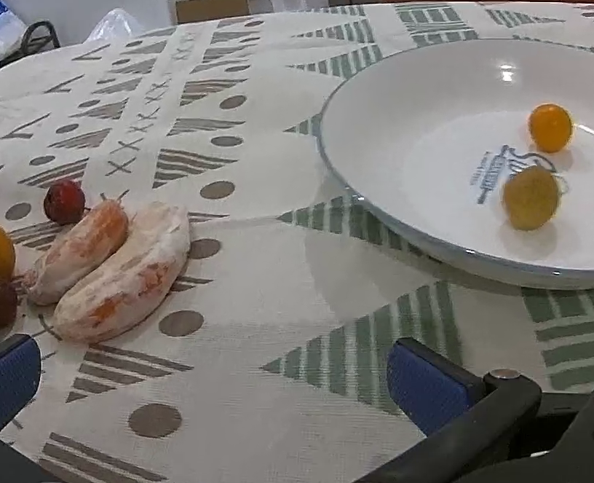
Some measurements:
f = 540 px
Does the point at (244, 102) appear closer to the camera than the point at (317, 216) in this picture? No.
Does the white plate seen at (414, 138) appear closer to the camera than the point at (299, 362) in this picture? No.
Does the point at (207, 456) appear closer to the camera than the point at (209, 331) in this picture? Yes.
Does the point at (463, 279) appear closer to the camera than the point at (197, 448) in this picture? No.
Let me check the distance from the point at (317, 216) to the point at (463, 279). About 7.8cm.
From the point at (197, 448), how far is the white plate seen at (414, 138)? Roughly 19.6cm.
